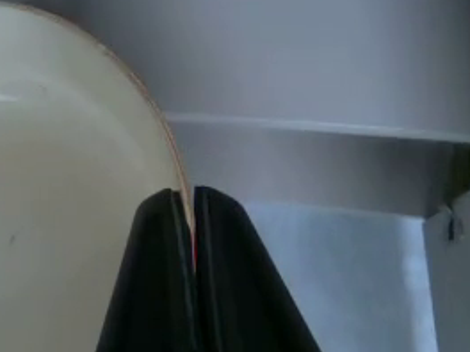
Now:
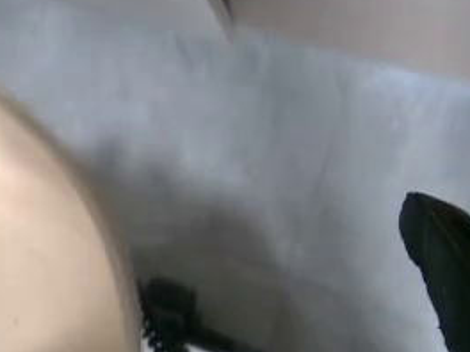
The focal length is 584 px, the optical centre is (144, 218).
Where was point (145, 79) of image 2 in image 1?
hidden
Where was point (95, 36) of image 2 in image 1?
hidden
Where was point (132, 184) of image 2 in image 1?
hidden
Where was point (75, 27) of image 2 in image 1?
out of view
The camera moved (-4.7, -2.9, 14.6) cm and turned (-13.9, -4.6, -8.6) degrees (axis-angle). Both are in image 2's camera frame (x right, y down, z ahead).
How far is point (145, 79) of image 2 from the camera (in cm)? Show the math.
In image 1: hidden, so can't triangulate
Depth by eye ≈ 73.4 cm
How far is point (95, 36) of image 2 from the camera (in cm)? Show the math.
In image 1: hidden, so can't triangulate
Depth by eye ≈ 74.7 cm
